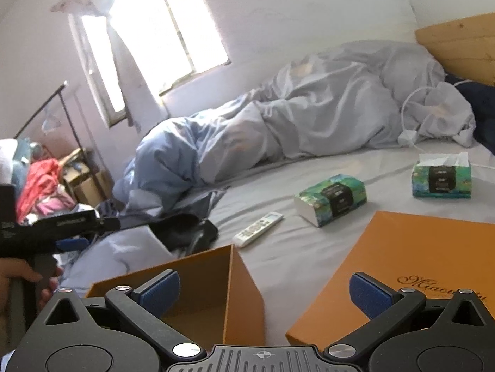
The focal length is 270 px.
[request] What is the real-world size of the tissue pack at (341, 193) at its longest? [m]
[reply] 0.148 m
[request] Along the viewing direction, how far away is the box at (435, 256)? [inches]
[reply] 10.7 in
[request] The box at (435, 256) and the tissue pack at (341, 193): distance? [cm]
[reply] 25.7 cm
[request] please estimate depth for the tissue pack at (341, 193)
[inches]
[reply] 19.9 in
